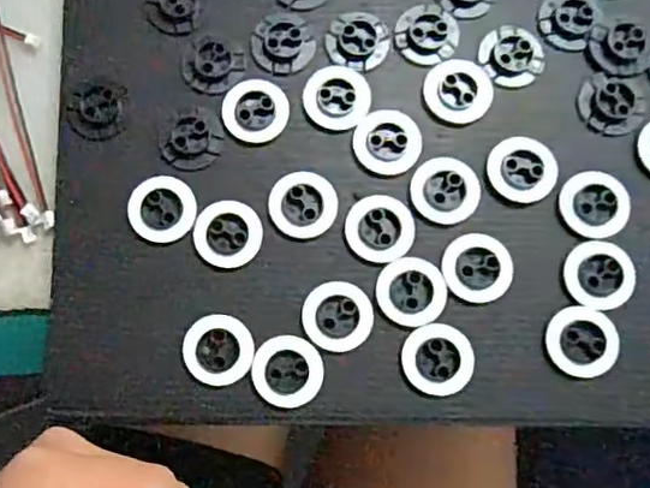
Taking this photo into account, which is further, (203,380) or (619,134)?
(619,134)

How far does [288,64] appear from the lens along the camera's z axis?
302 mm

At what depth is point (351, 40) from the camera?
30.8 centimetres

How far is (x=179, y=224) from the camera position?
279 mm

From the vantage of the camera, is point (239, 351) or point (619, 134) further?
point (619, 134)

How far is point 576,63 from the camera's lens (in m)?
0.321

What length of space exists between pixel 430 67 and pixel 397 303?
0.105 metres

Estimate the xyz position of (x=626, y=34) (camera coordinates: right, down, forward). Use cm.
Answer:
(12.4, -8.8, 32.2)

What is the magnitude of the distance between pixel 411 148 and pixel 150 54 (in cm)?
12.0

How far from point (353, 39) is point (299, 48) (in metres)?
0.024

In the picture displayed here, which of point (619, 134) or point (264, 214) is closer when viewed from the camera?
point (264, 214)

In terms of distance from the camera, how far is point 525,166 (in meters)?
0.303

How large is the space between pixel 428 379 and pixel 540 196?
91 mm

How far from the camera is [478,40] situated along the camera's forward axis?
31.8 centimetres

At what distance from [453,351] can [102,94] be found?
7.24 inches

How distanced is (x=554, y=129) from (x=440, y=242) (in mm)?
70

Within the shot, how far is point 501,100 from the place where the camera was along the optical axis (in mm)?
312

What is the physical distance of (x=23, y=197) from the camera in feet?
0.908

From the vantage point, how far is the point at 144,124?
0.942 ft

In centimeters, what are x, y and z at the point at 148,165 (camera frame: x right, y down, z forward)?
(-7.7, -3.4, 28.4)

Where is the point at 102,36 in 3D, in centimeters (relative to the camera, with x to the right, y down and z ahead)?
(-10.0, -9.2, 29.2)
